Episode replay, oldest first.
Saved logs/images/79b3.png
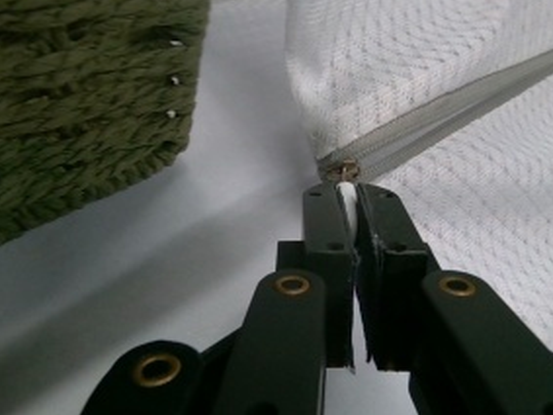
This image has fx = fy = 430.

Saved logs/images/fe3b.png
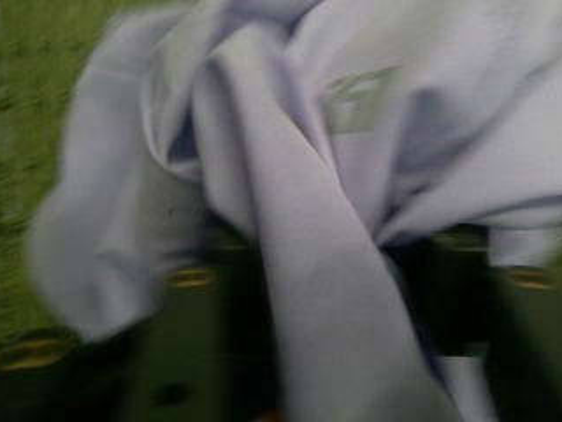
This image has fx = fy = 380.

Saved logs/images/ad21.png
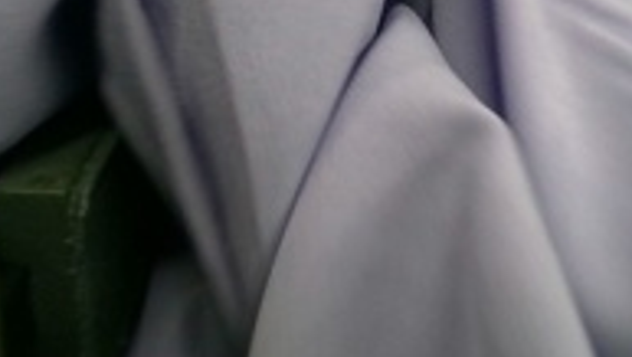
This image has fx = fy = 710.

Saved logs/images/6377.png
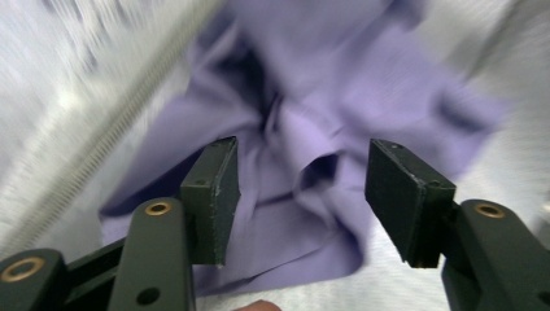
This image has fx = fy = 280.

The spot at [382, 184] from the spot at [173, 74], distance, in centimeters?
10.7

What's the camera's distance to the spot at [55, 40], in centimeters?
13.7

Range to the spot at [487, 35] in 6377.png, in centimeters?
20.8

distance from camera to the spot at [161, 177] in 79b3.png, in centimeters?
12.7

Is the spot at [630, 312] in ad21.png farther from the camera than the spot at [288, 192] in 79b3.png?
Nope

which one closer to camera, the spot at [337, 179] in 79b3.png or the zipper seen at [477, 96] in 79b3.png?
spot at [337, 179] in 79b3.png

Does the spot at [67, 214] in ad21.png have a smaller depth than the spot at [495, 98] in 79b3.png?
Yep

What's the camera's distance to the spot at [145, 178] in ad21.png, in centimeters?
8.5

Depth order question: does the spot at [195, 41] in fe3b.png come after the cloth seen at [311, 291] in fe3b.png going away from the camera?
Yep

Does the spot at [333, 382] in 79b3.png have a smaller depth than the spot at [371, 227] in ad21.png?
Nope

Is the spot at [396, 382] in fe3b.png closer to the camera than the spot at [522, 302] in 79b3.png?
Yep

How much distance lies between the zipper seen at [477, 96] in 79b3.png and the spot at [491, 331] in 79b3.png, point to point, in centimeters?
13.8

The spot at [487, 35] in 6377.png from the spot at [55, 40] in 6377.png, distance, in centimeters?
27.7

